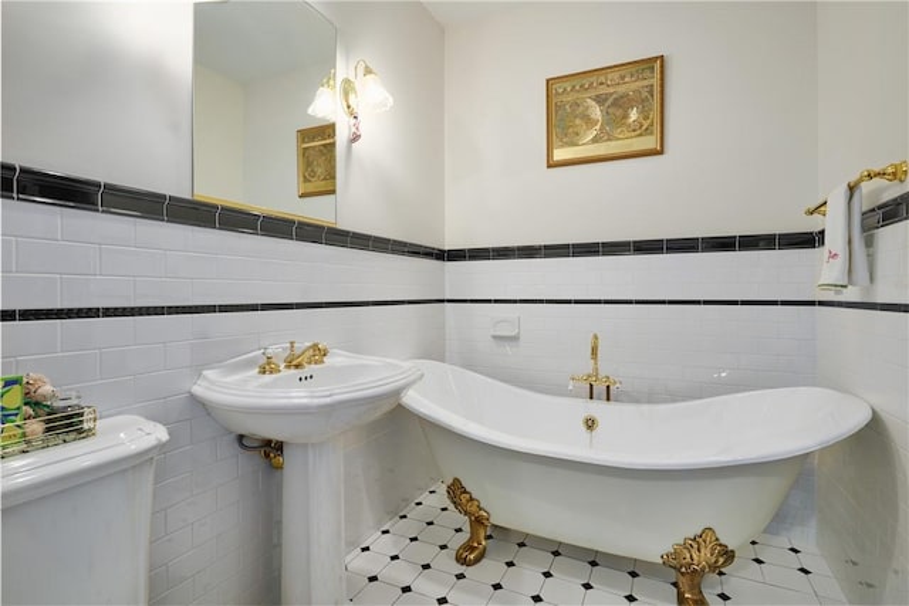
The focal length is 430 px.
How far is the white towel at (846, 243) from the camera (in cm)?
147.2
